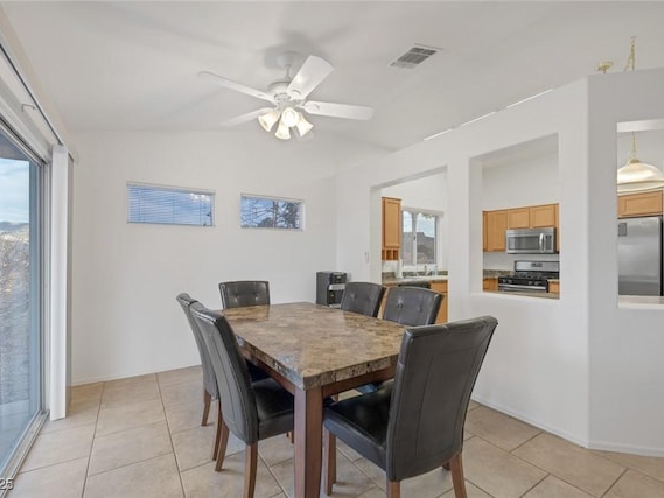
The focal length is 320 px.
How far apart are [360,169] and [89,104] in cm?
298

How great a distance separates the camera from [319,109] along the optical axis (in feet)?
7.72

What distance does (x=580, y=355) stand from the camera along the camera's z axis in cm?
219

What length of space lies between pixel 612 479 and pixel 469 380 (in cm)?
130

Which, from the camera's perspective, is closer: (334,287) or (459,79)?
(459,79)

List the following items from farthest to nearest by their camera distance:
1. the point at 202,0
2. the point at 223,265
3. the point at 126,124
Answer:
the point at 223,265 > the point at 126,124 > the point at 202,0

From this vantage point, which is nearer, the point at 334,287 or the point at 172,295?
the point at 172,295

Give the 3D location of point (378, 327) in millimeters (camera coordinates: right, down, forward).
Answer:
(296, 506, 2060)

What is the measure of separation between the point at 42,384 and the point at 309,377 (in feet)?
8.29

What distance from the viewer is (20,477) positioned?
1.72 m

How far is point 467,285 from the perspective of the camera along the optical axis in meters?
2.86

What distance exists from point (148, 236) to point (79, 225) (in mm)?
599

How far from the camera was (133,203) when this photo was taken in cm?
328

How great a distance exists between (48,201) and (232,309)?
1620 mm

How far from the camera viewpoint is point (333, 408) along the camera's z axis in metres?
1.57

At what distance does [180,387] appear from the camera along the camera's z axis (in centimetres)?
299

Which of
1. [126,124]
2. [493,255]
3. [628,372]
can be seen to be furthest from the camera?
[493,255]

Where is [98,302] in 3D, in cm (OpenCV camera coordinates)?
(-233, 54, 307)

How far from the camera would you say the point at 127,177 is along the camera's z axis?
3224mm

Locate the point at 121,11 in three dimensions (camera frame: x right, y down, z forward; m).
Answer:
(-1.08, -1.22, 1.58)

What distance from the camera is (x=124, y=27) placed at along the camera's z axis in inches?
66.7

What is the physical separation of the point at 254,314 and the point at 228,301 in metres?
0.56

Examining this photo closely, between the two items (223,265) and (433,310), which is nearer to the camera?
(433,310)
